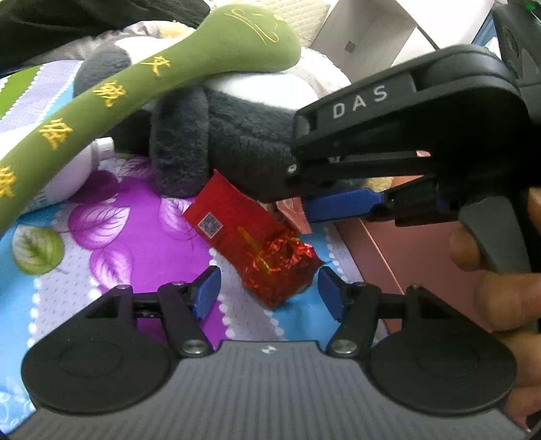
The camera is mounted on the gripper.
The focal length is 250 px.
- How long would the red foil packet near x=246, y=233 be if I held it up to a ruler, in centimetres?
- 10 centimetres end to end.
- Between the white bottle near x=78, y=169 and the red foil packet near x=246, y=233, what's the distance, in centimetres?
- roughly 13 centimetres
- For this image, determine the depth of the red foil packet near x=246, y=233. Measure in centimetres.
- About 17 centimetres from the camera.
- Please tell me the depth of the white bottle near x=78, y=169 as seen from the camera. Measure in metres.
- Around 0.13 metres.
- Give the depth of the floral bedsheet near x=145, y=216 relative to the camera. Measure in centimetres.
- It's 17 centimetres away.
